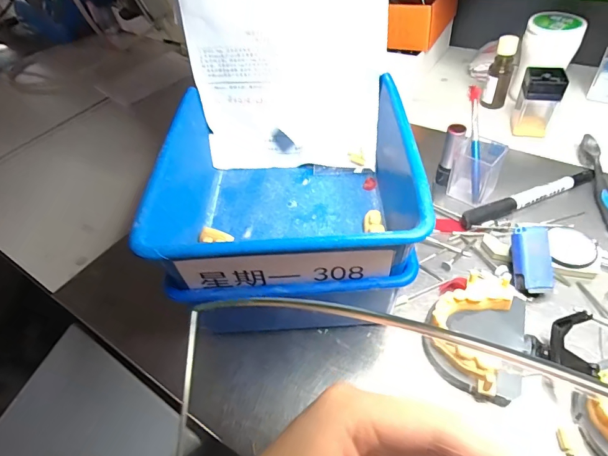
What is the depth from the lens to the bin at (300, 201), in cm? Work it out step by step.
Opposite edges: (128, 235), (434, 210)
Actual span across the line of sight: about 21.3 cm
Span in pixels = sqrt((434 - 128)^2 + (235 - 210)^2) = 307 px
Focal length: about 390 px
Distance = focal length * actual span / span in pixels = 390 * 21.3 / 307 = 27.1 cm
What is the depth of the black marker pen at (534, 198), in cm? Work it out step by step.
Opposite edges: (460, 222), (593, 176)
Actual span across the line of sight: about 12.3 cm
Span in pixels = sqrt((593 - 460)^2 + (222 - 176)^2) = 141 px
Distance = focal length * actual span / span in pixels = 390 * 12.3 / 141 = 34.0 cm
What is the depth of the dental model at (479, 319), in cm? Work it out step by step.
Opposite edges: (476, 271), (477, 399)
Actual span across the line of sight: about 8.4 cm
Span in pixels = sqrt((477 - 476)^2 + (399 - 271)^2) = 128 px
Distance = focal length * actual span / span in pixels = 390 * 8.4 / 128 = 25.6 cm
